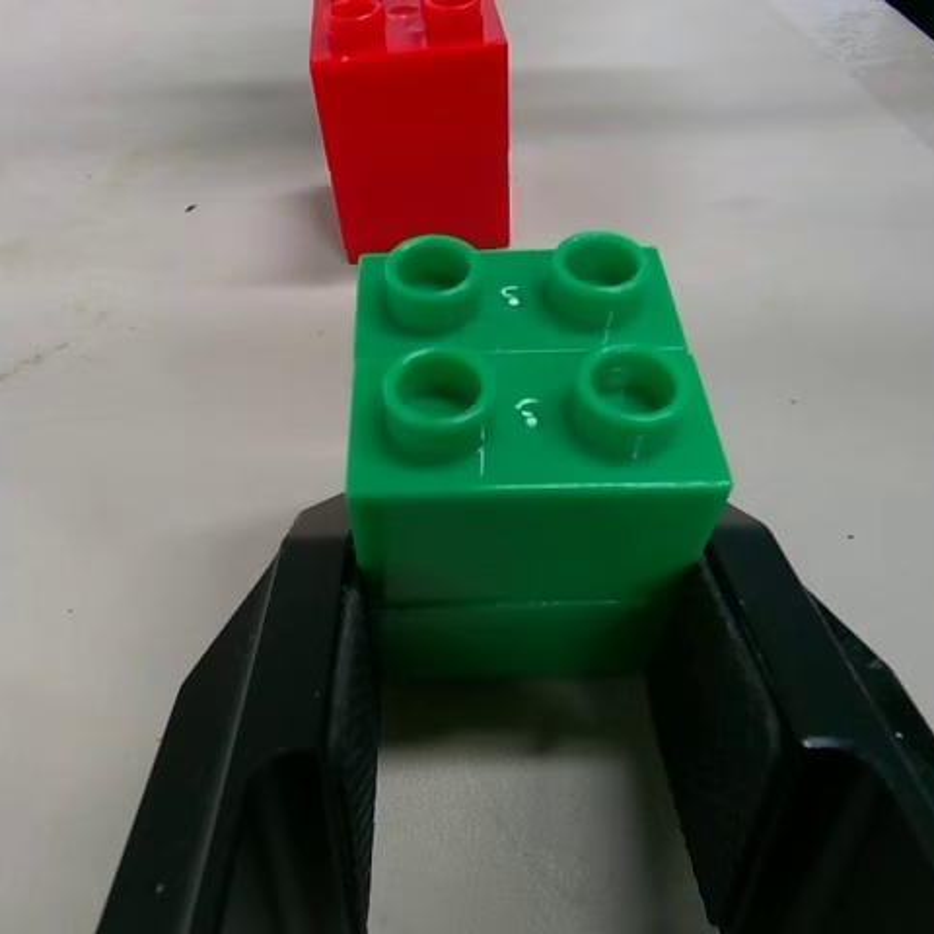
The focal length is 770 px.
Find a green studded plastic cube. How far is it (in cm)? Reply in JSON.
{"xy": [536, 456], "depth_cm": 6.9}
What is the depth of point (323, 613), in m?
0.07
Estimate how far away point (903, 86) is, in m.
0.18
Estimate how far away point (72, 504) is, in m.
0.11
